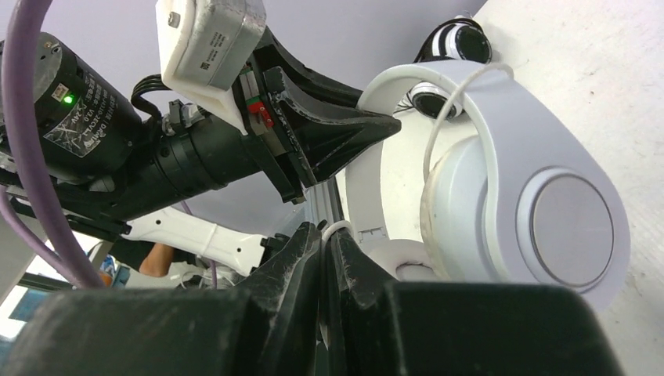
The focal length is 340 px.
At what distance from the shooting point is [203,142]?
0.669 feet

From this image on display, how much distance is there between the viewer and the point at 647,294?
0.857 ft

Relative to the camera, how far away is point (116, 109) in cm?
17.5

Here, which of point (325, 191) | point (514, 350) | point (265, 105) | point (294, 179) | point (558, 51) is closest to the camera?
point (514, 350)

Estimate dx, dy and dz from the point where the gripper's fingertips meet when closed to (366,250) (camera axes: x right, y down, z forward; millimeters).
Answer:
(34, 35, 141)

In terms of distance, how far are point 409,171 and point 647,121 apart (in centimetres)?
30.4

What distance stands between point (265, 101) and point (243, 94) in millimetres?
12

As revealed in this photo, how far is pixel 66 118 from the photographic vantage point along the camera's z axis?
15.1cm

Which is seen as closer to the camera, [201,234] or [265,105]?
[265,105]

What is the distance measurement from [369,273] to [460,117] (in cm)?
48.8

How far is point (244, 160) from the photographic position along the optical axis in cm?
21.1

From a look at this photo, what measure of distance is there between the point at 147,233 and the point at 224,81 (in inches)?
15.62

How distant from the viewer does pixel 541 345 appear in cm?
3.0

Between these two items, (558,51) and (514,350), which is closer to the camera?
(514,350)

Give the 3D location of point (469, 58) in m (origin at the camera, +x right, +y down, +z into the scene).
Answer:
(0.192, -0.177, 0.464)

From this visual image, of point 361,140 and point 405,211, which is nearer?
point 361,140

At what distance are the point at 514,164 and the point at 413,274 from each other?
6.48 inches

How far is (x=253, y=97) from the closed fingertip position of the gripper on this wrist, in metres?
0.08

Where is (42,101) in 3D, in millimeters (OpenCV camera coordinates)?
(-120, -36, 140)

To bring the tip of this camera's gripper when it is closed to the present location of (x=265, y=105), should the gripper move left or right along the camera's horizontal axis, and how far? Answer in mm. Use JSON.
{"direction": "left", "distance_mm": 30}

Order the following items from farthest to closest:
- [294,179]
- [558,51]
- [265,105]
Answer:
[558,51], [294,179], [265,105]

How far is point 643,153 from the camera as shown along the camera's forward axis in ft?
0.99

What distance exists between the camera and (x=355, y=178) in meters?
0.29

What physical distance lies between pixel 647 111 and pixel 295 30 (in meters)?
0.52

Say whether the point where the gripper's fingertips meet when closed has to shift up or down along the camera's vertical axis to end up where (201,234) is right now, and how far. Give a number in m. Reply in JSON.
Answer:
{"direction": "down", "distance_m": 0.052}

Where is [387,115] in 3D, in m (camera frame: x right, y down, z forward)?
(0.042, -0.052, 0.249)

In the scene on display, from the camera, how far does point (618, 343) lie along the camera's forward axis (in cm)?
26.3
